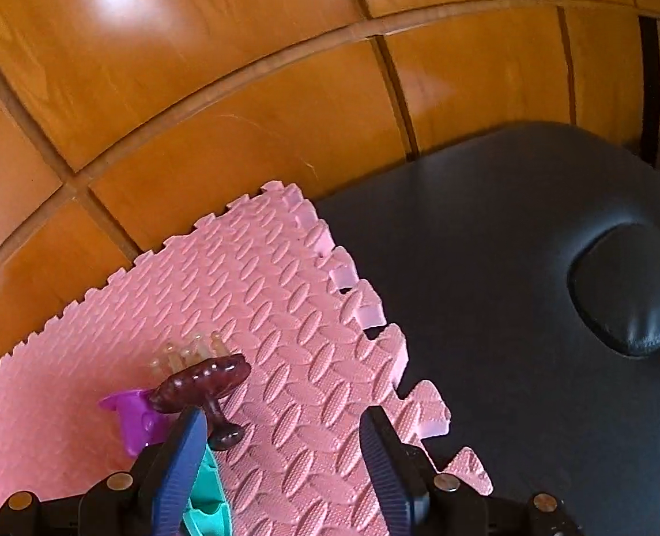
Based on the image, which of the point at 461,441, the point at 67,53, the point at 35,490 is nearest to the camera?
the point at 461,441

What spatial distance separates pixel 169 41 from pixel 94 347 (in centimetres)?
33.4

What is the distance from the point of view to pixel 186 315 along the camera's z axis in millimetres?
293

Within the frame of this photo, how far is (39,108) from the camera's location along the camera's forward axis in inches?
10.20

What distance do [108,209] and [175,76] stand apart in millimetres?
175

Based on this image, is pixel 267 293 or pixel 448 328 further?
pixel 267 293

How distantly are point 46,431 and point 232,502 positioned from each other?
0.783ft

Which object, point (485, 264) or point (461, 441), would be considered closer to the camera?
point (461, 441)

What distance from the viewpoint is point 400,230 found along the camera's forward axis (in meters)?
0.310

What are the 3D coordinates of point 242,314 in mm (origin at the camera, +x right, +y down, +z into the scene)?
(-68, 36, 271)

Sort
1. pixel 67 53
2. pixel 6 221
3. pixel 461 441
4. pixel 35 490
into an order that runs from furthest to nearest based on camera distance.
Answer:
pixel 6 221 > pixel 67 53 > pixel 35 490 > pixel 461 441

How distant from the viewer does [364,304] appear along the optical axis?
0.242 meters

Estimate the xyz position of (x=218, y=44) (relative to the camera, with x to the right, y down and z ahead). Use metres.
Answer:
(-0.106, -0.241, 0.309)

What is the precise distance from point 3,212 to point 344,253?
0.409m

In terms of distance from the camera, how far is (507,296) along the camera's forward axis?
0.239 meters

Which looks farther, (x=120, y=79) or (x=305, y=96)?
(x=305, y=96)

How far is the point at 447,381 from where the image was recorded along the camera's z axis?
19.7cm

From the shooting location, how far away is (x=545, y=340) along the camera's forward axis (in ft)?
0.680

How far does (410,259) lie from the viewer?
0.912ft

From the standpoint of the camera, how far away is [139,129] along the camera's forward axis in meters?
0.328

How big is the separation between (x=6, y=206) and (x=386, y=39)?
19.50 inches

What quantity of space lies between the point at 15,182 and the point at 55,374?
0.773 feet

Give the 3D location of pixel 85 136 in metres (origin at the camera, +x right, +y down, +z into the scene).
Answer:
(-0.257, -0.157, 0.303)
